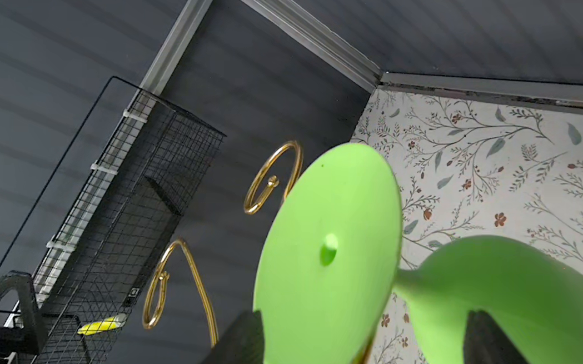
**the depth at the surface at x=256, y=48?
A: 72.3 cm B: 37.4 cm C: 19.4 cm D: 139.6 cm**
A

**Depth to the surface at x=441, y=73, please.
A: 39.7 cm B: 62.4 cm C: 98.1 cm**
B

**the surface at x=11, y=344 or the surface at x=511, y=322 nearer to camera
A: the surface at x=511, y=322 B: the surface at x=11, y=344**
A

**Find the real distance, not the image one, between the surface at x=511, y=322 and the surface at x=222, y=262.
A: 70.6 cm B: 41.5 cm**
A

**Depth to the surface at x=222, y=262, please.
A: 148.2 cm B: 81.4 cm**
B

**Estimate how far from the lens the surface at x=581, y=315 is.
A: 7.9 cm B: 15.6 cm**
B

